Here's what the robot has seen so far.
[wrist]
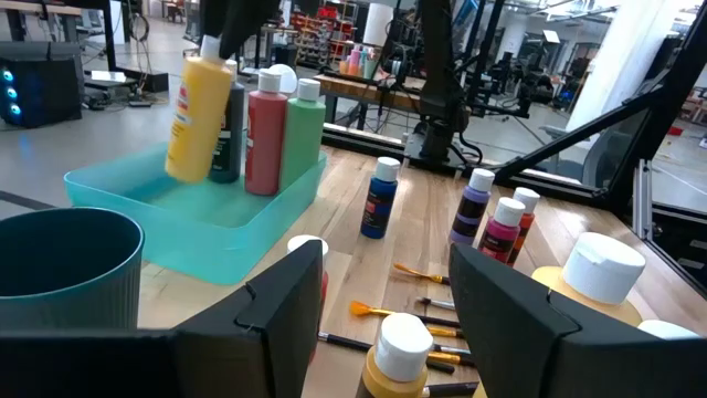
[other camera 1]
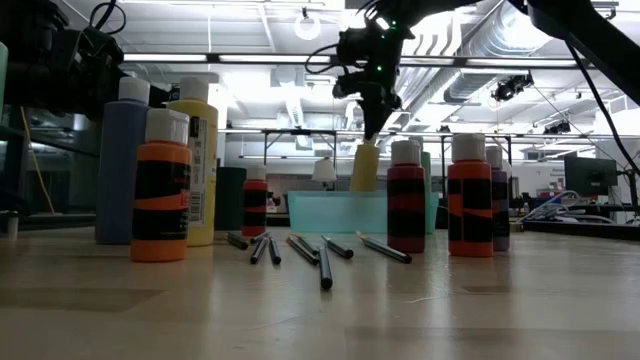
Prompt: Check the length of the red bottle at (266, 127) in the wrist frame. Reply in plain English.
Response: It's about 171 mm long.

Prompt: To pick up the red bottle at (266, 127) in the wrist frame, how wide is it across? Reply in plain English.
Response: 44 mm, roughly.

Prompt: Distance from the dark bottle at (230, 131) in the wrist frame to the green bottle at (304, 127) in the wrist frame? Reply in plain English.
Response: Straight line: 112 mm.

